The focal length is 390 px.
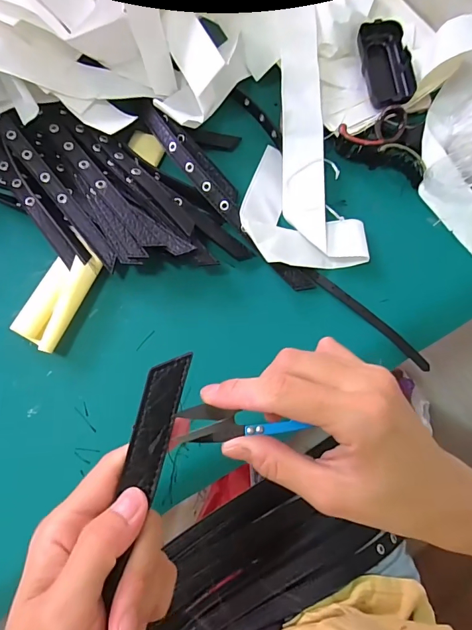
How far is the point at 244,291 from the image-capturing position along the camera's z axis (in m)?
0.427

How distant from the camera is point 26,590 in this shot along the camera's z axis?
169mm

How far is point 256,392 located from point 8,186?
0.397 meters

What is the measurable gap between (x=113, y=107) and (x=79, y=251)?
7.06 inches

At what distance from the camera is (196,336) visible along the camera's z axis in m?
0.425

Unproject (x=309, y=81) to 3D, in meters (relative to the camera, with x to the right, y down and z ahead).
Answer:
(0.086, -0.276, 0.462)

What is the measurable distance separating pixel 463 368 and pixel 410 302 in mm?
514

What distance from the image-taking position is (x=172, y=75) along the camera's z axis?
45.6 cm

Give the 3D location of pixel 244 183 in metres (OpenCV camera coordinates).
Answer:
(0.010, -0.150, 0.445)

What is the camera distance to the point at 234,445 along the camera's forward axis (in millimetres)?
197

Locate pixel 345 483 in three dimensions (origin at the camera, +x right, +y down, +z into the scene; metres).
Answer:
(0.052, 0.080, 0.185)

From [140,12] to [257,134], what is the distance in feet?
0.584

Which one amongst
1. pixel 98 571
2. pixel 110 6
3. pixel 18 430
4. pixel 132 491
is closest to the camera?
pixel 98 571

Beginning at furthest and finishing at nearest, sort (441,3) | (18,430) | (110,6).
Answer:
(441,3) > (110,6) > (18,430)

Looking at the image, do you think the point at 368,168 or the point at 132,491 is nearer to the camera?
the point at 132,491

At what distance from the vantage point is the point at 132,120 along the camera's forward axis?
0.436 metres

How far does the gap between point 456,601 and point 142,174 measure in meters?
0.961

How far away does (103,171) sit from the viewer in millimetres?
418

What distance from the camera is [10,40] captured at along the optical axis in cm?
39.2

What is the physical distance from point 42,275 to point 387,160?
1.348 feet

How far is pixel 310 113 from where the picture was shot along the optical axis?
1.471ft

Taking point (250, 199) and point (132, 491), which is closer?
point (132, 491)

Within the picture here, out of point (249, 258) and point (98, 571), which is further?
point (249, 258)
